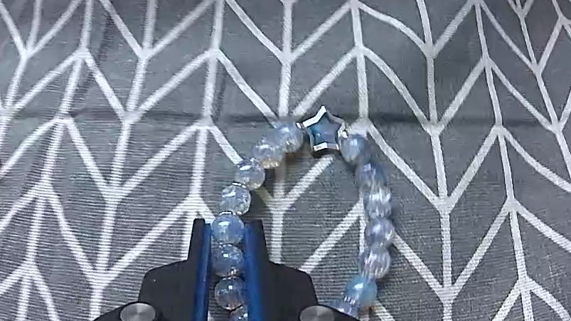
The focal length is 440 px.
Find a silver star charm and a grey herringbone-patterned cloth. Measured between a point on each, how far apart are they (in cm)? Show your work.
Silver star charm: pixel (324, 128), depth ≈ 14.4 cm
Grey herringbone-patterned cloth: pixel (545, 83), depth ≈ 14.5 cm
Gap across the image ≈ 10.1 cm
Depth gap = 14.5 − 14.4 = 0.1 cm
Total distance = √(gap across the image² + depth gap²) = √(10.1² + 0.1²) = 10.1 cm
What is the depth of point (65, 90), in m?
0.165
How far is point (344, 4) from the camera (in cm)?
17.0
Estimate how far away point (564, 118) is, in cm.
13.4
